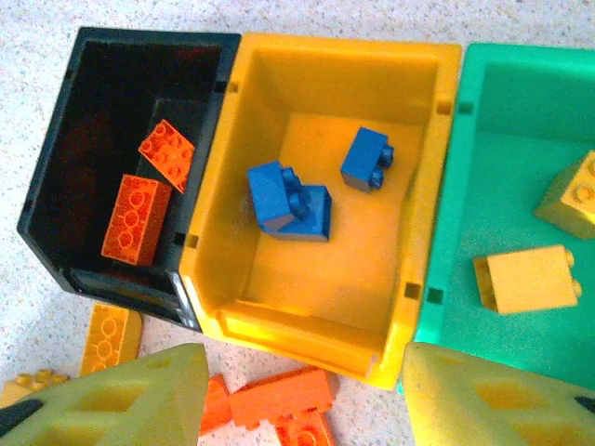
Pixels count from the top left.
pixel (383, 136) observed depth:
0.224 m.
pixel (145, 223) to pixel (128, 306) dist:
0.060 m.
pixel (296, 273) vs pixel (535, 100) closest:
Pixel (535, 100).
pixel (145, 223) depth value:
0.265 m.
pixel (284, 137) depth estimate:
0.272 m.
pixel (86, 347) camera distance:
0.264 m.
